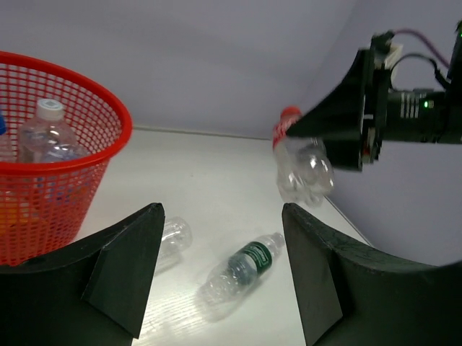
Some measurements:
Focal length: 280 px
(1) So, the white-capped bottle @ (47, 130) or the unlabelled bottle @ (305, 172), which would you say is farther from the gripper's fingertips?
A. the white-capped bottle
B. the unlabelled bottle
Solution: A
(2) The white-capped bottle @ (47, 130) is the goal: which vertical direction on screen gets the green label there?
A. up
B. down
Solution: A
(3) Quick one: left or right to back the gripper off from the green label?
A. right
B. left
Solution: B
